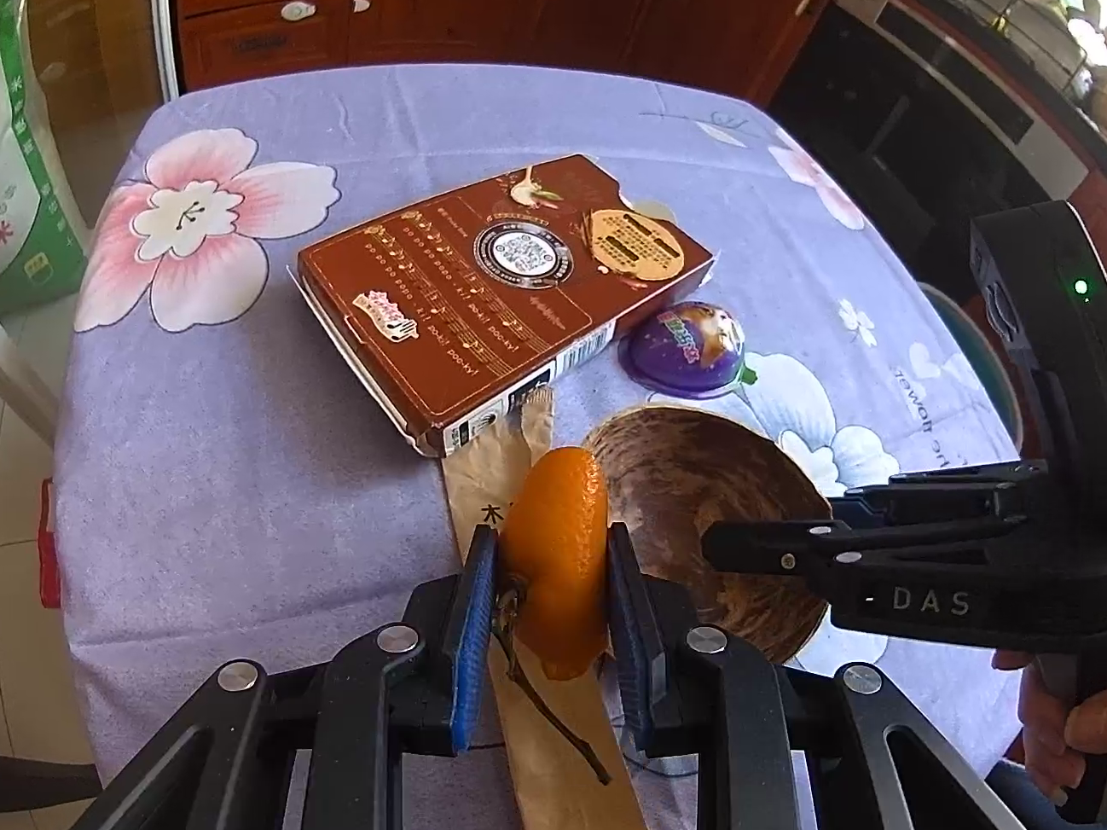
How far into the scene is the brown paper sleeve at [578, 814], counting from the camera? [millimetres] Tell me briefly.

About 134 millimetres from the camera.

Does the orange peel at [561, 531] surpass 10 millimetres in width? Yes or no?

yes

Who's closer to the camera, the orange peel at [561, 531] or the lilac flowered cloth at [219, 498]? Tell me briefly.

The orange peel.

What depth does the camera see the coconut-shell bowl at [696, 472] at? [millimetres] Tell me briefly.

Somewhere near 203 millimetres.

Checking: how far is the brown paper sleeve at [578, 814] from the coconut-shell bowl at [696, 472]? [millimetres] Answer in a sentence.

That's roughly 137 millimetres.

